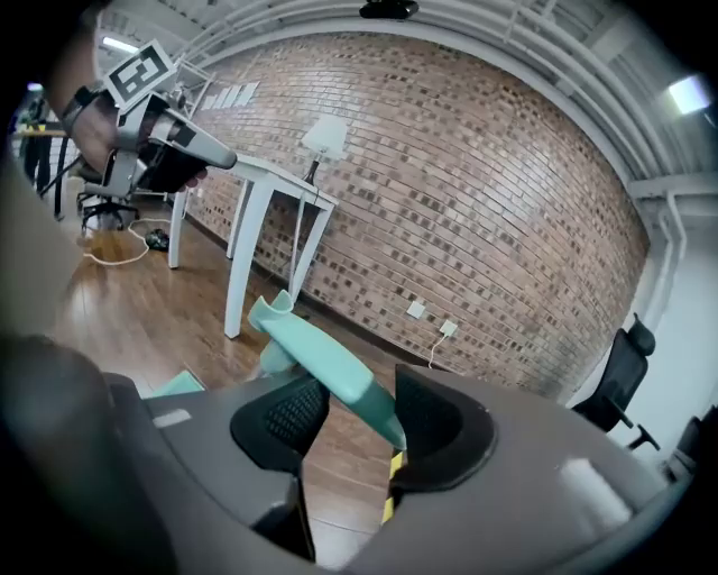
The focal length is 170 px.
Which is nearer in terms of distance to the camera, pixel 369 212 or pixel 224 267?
pixel 369 212

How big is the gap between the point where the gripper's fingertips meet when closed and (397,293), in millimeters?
963

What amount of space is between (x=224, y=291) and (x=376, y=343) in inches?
41.89

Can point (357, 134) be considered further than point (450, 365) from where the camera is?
No

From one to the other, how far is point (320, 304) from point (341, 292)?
0.627ft

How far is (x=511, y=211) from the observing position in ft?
2.525

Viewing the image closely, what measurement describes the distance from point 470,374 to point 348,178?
5.303 ft

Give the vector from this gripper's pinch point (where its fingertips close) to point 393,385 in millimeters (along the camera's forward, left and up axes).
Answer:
(769, -189, -534)

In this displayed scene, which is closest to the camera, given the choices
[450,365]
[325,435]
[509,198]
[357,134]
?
[325,435]

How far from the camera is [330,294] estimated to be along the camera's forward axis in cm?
114.7

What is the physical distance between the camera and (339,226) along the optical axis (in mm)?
1027

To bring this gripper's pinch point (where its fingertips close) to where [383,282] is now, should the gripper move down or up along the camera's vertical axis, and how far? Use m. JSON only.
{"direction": "up", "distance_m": 0.061}

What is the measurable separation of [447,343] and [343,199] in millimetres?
1159

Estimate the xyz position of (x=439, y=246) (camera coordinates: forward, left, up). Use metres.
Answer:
(0.924, -0.454, 0.218)

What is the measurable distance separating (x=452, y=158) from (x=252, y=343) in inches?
57.92

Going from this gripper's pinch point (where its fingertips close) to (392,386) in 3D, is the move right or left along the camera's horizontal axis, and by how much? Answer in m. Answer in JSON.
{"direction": "right", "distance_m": 0.181}

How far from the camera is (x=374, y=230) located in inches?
38.86

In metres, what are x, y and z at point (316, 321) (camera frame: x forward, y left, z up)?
(1.107, 0.302, -0.257)

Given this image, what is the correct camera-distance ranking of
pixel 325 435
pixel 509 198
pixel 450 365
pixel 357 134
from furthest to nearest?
pixel 450 365 → pixel 357 134 → pixel 509 198 → pixel 325 435

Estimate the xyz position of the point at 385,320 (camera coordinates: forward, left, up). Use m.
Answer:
(1.101, -0.159, -0.245)

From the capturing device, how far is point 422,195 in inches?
34.64

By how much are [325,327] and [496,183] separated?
1408 mm

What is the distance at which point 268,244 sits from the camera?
1.172 metres

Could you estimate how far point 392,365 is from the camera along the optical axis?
3.410ft

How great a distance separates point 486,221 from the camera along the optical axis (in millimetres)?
825

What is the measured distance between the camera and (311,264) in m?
1.129

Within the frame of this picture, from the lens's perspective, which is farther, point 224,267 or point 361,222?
point 224,267
